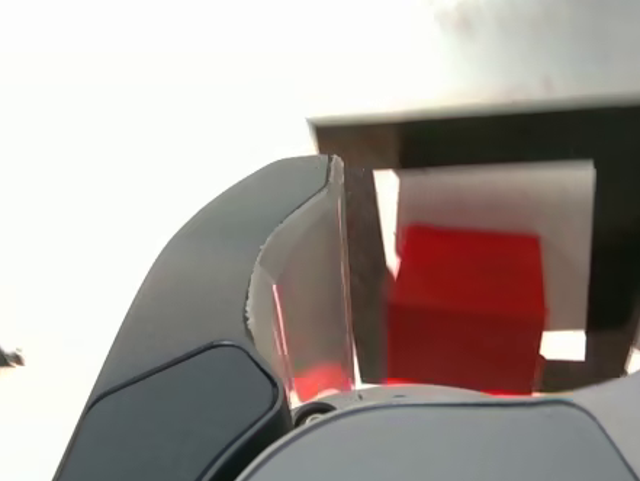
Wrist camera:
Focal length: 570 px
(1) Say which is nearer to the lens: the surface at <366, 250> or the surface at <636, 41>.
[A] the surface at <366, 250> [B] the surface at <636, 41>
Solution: [B] the surface at <636, 41>
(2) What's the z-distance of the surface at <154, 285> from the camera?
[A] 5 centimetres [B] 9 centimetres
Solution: [B] 9 centimetres
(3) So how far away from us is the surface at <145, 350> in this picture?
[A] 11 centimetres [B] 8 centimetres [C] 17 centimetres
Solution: [B] 8 centimetres
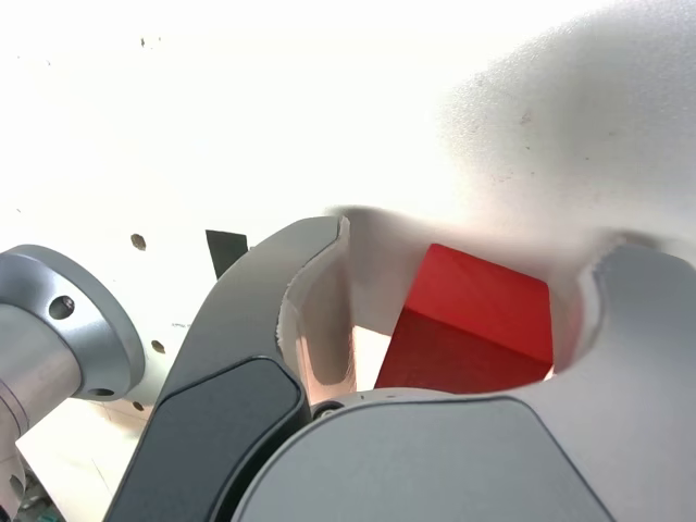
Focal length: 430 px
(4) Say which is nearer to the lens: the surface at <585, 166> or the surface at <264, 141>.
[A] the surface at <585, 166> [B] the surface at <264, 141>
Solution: [A] the surface at <585, 166>
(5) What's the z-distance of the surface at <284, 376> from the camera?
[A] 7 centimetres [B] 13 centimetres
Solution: [A] 7 centimetres
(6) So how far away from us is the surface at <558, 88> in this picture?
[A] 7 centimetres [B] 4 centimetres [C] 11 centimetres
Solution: [C] 11 centimetres
